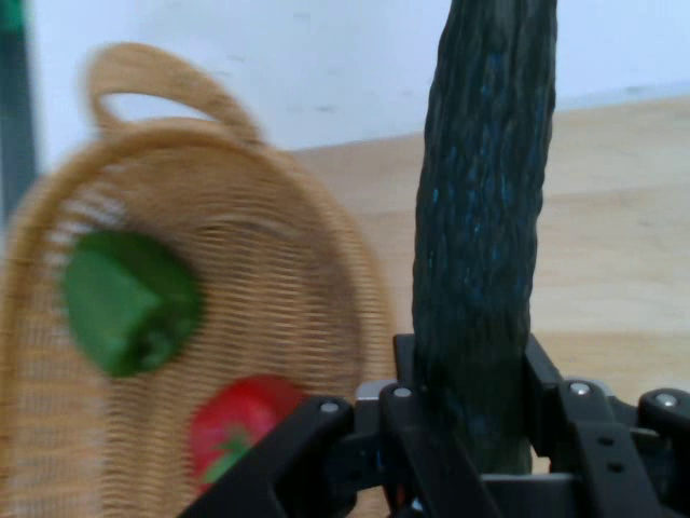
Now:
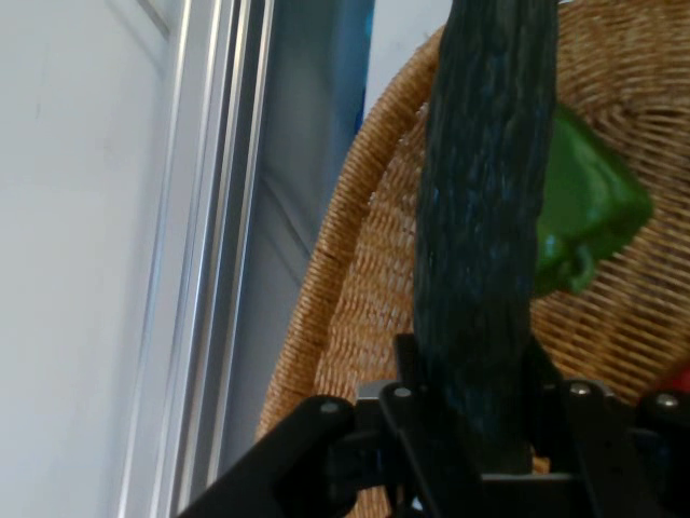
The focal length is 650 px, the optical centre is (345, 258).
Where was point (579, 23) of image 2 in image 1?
[131, 180]
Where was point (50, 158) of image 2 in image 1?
out of view
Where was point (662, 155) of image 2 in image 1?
[217, 257]
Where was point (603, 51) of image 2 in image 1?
[158, 193]
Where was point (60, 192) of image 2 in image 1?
out of view
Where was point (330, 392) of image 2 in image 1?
[13, 477]
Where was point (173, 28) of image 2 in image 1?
out of view
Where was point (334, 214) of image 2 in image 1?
out of view
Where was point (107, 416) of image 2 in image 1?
out of view
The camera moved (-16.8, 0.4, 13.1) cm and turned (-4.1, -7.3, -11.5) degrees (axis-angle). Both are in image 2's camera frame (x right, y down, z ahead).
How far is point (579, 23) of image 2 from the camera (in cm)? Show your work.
Same point in image 1: (131, 180)
Lens distortion: small
Without the rotation = (131, 180) rotated by (4.1, 7.3, 11.5) degrees = (241, 103)
Disparity in x = 241 − 579 = -338 px
Pixels from centre = 241 − 345 = -104 px
Depth = (focal length × move right − pixels from centre × move ahead) / disparity = (650 × (-16.8) − (-104) × 13.1) / (-338) = (-10920 − (-1362.4)) / (-338) = -9557.6 / (-338) = 28.3 cm
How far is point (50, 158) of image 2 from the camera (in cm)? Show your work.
Same point in image 1: out of view, so can't triangulate
Depth by eye ≈ 46.9 cm
